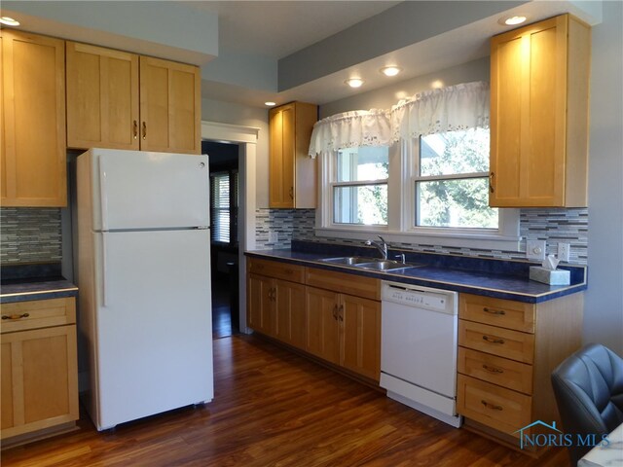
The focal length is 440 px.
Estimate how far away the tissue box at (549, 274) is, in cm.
249.2
